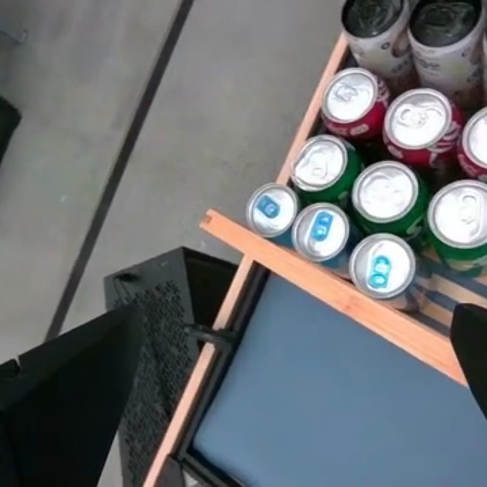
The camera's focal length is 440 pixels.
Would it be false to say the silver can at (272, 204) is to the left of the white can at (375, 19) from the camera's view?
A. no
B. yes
A
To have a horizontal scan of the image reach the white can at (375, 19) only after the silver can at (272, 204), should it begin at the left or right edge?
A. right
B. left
B
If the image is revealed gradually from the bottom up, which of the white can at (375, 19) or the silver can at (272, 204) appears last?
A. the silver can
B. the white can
B
